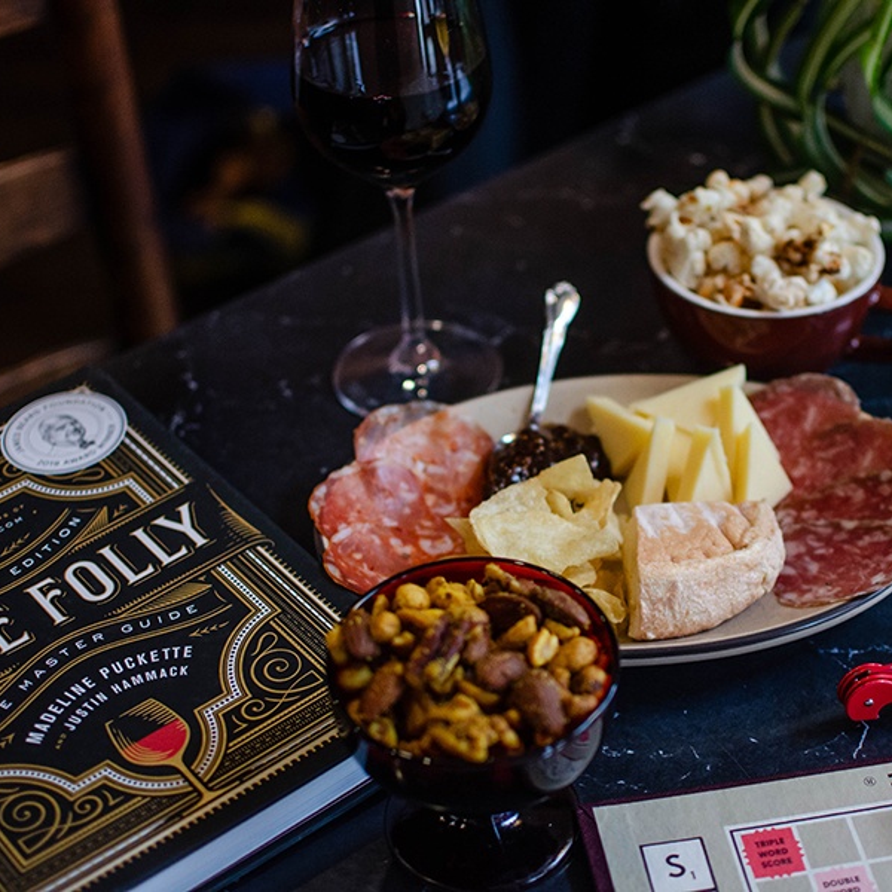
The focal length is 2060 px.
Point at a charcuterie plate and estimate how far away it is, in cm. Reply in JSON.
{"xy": [733, 629], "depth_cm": 84.3}
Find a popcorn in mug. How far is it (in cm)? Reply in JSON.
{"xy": [763, 243], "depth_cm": 97.9}
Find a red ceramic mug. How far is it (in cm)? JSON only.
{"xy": [791, 326], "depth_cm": 96.5}
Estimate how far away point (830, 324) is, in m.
0.971
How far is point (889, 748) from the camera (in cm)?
83.7
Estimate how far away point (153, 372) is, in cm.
104.9
